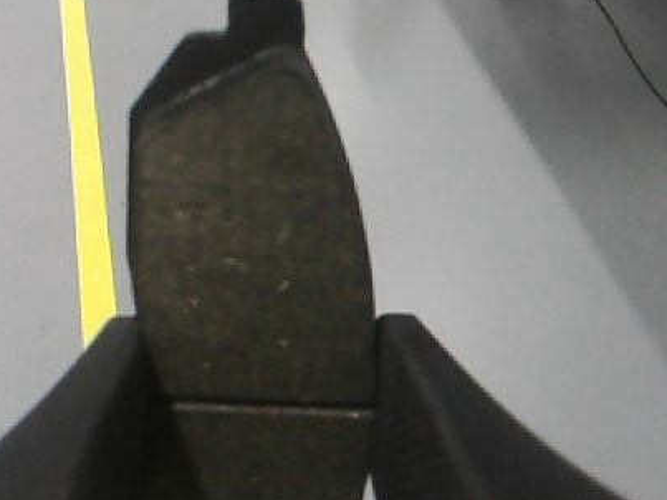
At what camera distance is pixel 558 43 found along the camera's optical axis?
91.24 inches

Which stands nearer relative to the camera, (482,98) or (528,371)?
(528,371)

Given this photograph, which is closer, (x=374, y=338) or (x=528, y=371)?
(x=374, y=338)

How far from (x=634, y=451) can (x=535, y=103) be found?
0.943m

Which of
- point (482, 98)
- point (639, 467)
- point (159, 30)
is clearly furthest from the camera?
point (482, 98)

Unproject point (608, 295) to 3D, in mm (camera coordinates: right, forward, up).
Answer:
(539, 1685, -86)

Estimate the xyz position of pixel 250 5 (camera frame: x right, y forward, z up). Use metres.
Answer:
(-0.013, 0.121, 0.037)

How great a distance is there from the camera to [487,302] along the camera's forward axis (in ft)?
5.206

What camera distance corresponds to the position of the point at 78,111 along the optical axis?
162.6cm

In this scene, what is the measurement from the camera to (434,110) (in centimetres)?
195.6

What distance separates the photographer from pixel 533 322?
158.6 centimetres

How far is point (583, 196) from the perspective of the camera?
1.877 metres

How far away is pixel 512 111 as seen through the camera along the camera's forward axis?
203.3cm

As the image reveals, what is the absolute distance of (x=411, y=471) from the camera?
0.375 ft

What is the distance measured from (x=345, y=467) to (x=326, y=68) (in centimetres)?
185.0

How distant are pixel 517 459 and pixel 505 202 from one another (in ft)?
5.696

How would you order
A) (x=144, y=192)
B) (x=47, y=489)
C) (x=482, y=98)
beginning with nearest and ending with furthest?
(x=47, y=489) < (x=144, y=192) < (x=482, y=98)

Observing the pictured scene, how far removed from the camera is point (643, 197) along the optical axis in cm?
193.3

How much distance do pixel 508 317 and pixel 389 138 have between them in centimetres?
49.8

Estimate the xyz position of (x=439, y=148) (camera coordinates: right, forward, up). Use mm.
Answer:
(240, 1862, 232)

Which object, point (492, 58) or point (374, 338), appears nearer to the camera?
point (374, 338)

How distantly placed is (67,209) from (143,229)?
1.406 m

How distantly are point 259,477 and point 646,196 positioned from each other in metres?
1.953
